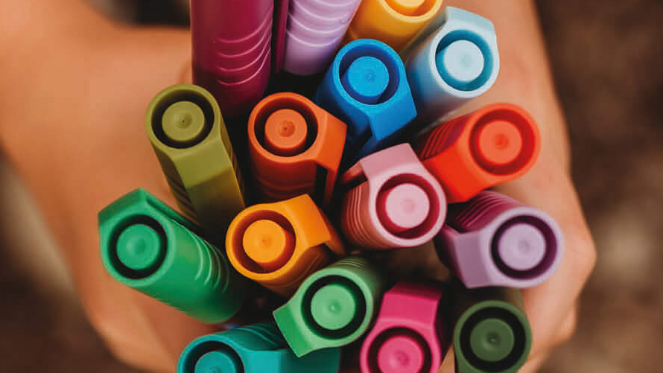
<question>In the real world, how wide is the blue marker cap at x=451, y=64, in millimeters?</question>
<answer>15 mm wide.</answer>
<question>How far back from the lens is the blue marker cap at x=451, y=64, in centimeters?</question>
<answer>It's 28.0 cm away.</answer>
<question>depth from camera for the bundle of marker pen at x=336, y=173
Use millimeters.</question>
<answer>Roughly 288 mm.</answer>
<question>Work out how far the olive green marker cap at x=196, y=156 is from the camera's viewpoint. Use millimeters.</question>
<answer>Depth: 273 mm.</answer>
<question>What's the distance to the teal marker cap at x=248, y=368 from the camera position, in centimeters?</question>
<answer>Maybe 28.0 cm.</answer>
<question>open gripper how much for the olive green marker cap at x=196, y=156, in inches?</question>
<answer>Just about 0.4 in.</answer>
